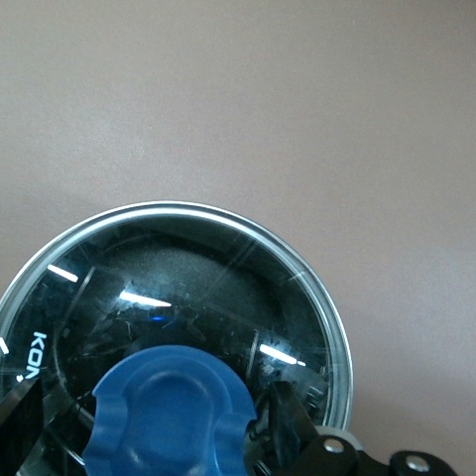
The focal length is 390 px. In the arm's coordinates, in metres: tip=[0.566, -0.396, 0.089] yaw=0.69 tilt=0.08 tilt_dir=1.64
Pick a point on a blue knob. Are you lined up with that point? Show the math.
Blue knob: at (169, 407)
Spot straight below the gripper: (157, 387)
Error right in the image ≈ 0.005 m
Error up in the image ≈ 0.004 m
Image right, in the arm's axes = (cos(yaw), sin(yaw)) = (cos(0.69), sin(0.69)) = (0.771, 0.637)
Image up, in the arm's axes = (-sin(yaw), cos(yaw)) = (-0.637, 0.771)
Move = error right · image right + error up · image up = 0.005 · (0.771, 0.637) + 0.004 · (-0.637, 0.771) = (0.001, 0.006) m
Target = tip + move = (0.566, -0.396) + (0.001, 0.006) = (0.567, -0.390) m
Length of the move = √(0.001² + 0.006²) = 0.006 m
Lined up (within 0.02 m)? 0.006 < 0.02, so yes
